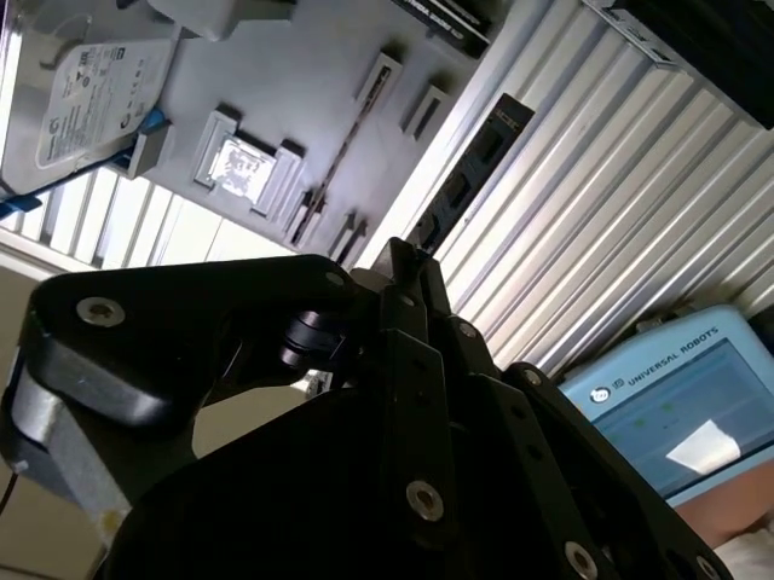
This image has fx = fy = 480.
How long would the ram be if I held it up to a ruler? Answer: That's around 5.1 cm.
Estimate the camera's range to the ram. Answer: That's 14.5 cm.
